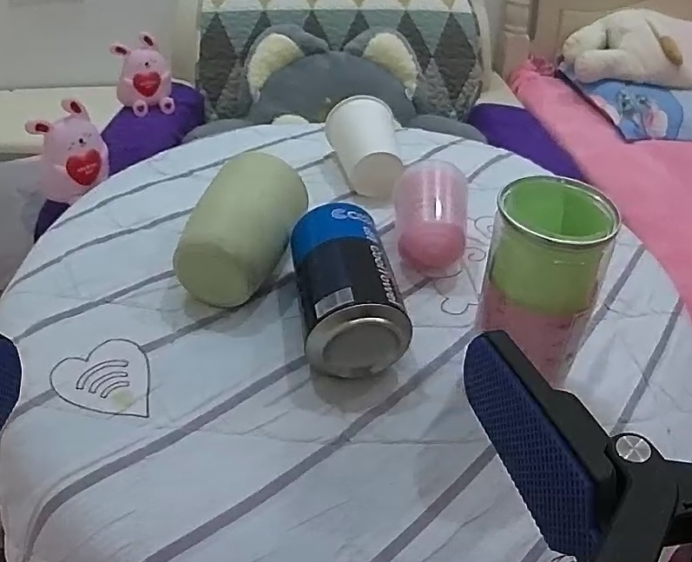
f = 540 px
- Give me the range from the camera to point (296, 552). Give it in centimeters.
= 23.9
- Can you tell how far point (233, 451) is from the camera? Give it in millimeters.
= 280
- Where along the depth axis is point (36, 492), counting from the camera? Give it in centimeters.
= 24.4
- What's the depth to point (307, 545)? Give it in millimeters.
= 242
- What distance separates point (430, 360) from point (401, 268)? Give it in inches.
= 3.8
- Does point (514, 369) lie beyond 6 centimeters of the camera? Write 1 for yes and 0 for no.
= 1
